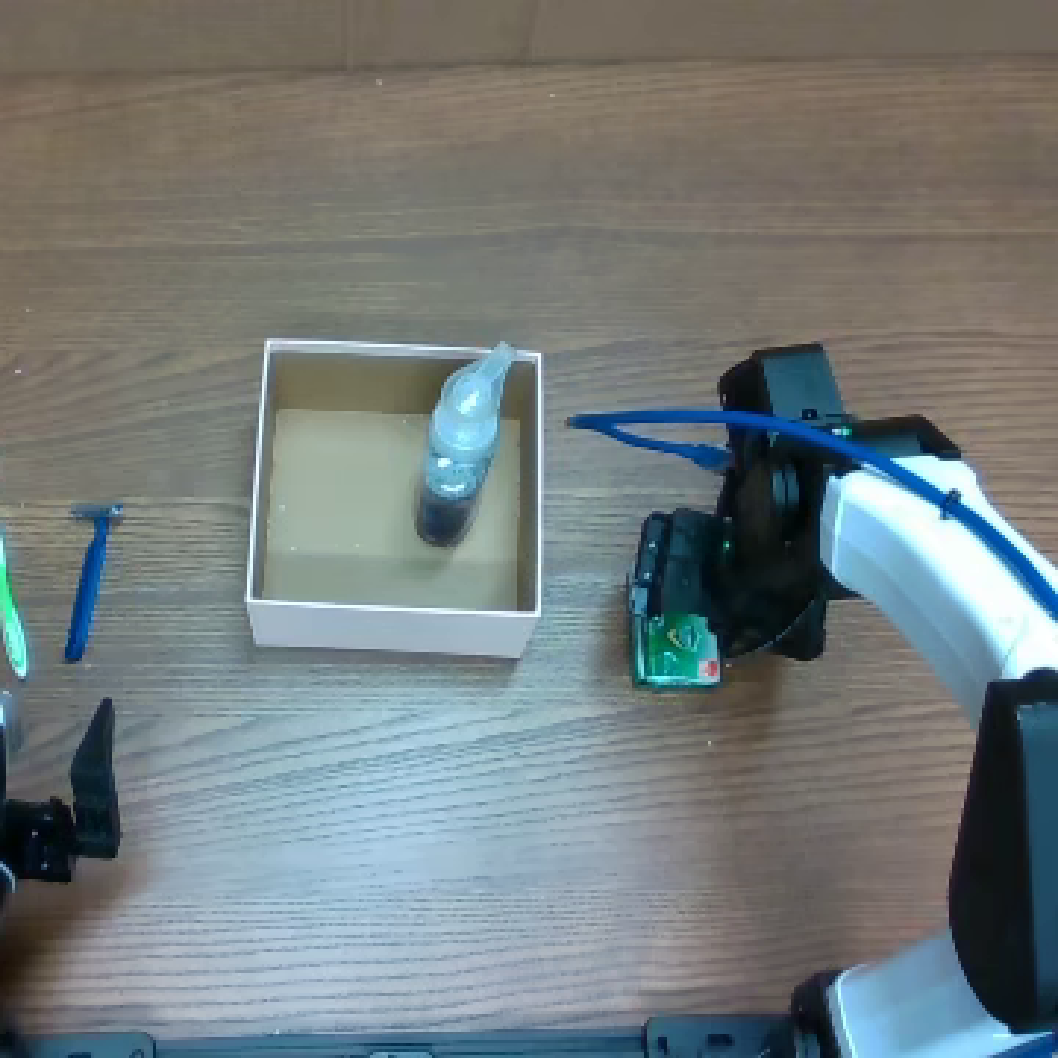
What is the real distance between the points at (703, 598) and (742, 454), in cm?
10.3
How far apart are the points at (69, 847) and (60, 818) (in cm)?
3.4
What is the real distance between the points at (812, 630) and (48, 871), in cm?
46.9
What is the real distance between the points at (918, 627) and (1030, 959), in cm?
15.3
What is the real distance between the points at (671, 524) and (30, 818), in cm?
41.6
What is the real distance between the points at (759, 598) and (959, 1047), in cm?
27.2
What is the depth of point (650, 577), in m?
0.834
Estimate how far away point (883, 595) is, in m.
0.599
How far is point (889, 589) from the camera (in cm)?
59.2
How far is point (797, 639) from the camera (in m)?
0.808
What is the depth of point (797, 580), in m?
0.736
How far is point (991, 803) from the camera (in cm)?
47.2
